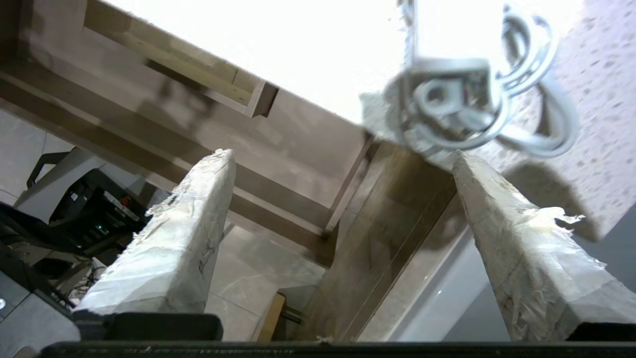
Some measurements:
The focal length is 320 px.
1. Along the viewing direction, how far away is the surface at (225, 291)?
It's 1.290 metres away.
2. camera to the surface at (556, 56) longer than camera to the surface at (423, 240)? Answer yes or no.
no
3. Find how much deeper the surface at (40, 147) is than the surface at (595, 84) in this image.
1.029 metres.
4. What's the distance from my viewpoint to the surface at (196, 129)?
Estimated at 0.832 metres.
5. Has the surface at (330, 153) got more than 0.5 metres of space between it and the camera? Answer yes or no.
yes
